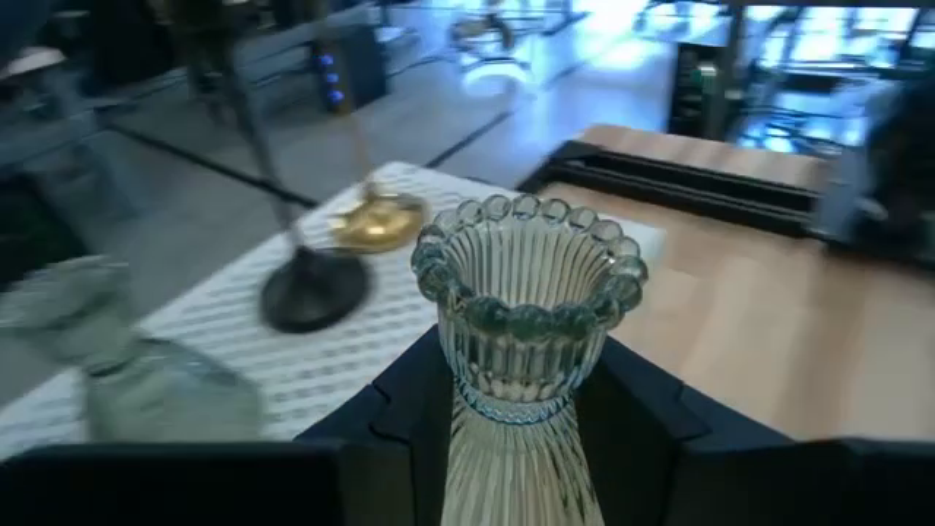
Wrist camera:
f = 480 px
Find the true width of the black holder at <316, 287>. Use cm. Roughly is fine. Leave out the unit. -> 6
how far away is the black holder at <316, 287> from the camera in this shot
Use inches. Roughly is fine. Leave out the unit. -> 11
